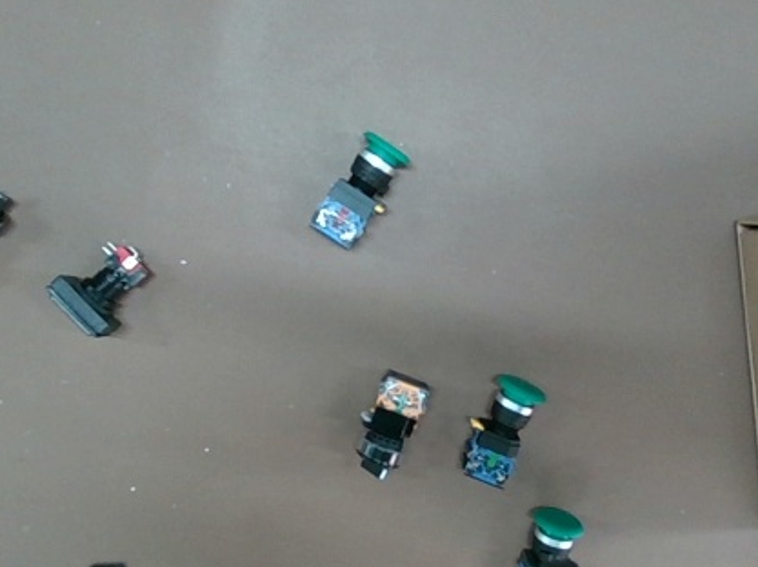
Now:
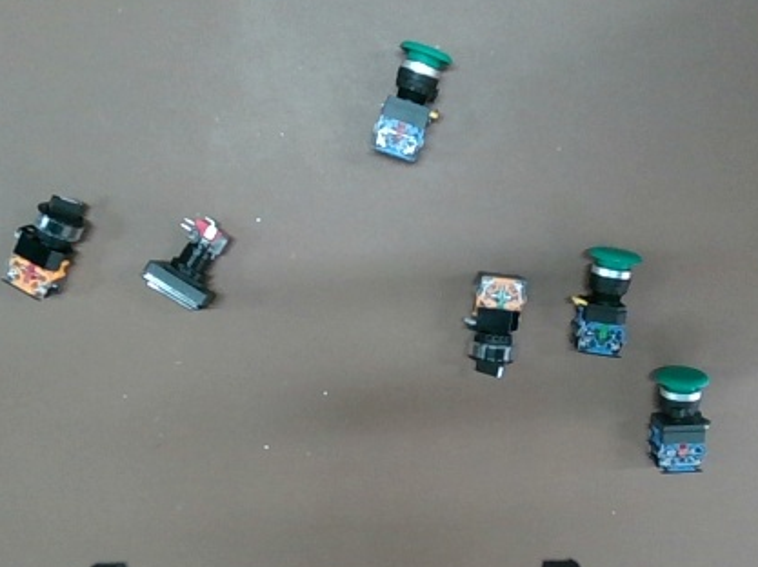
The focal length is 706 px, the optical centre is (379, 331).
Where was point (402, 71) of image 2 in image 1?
[359, 160]
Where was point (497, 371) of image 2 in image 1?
[380, 473]
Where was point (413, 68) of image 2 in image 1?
[370, 160]
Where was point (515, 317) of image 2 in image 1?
[410, 424]
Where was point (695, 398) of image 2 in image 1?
[565, 547]
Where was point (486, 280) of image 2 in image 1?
[391, 381]
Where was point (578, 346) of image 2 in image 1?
[466, 467]
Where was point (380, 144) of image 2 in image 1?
[320, 223]
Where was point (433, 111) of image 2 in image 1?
[379, 205]
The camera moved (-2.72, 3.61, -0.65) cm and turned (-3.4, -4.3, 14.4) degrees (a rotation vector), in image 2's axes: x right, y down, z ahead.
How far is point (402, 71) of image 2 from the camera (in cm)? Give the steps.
Match in image 1: (359, 160)
Lens distortion: small
Corrected for the turn = (359, 160) rotated by (3.4, 4.3, -14.4) degrees = (364, 120)
Parallax in y = 120 - 71 = 49 px
Pixels from centre = 120 - 331 = -211 px
Depth = (focal length * move down - pixels from centre * move ahead) / parallax = (706 * 3.61 - (-211) * (-0.65)) / 49 = (2548.66 - 137.15) / 49 = 2411.51 / 49 = 49.2 cm
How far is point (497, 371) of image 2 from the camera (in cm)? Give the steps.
Match in image 1: (380, 473)
Lens distortion: small
Corrected for the turn = (380, 473) rotated by (3.4, 4.3, -14.4) degrees = (462, 420)
Parallax in y = 420 - 371 = 49 px
Pixels from centre = 420 - 331 = 89 px
Depth = (focal length * move down - pixels from centre * move ahead) / parallax = (706 * 3.61 - 89 * (-0.65)) / 49 = (2548.66 - (-57.85)) / 49 = 2606.51 / 49 = 53.2 cm
